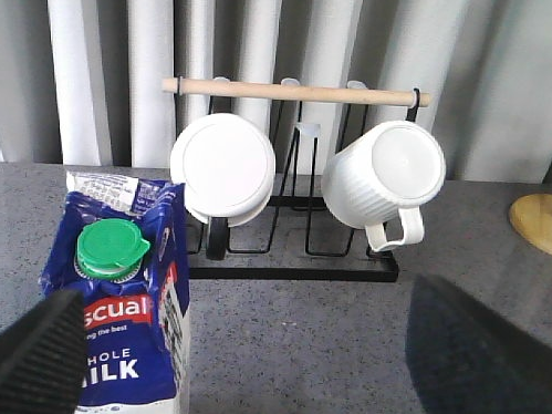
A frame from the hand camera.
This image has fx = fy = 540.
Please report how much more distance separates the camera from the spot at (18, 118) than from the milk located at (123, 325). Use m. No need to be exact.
0.36

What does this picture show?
A milk carton stands on a dark speckled surface beside a black wire rack with a wooden bar holding white dishware, with pale curtains behind.

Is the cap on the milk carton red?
No, it's green.

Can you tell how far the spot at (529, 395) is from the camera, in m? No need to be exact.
0.07

